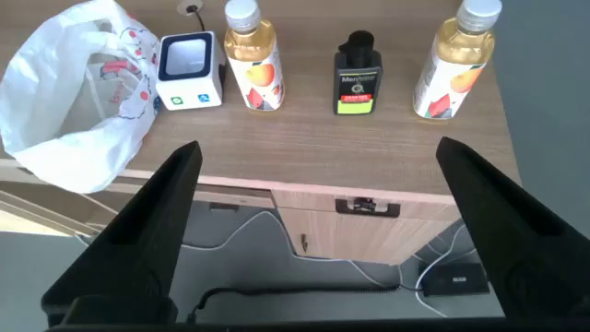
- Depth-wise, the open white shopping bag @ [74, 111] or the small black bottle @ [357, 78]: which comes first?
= small black bottle
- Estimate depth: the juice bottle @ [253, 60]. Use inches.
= 15.1
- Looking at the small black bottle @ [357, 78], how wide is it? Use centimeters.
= 6.1
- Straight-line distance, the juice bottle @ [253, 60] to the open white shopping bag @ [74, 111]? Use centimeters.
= 37.0
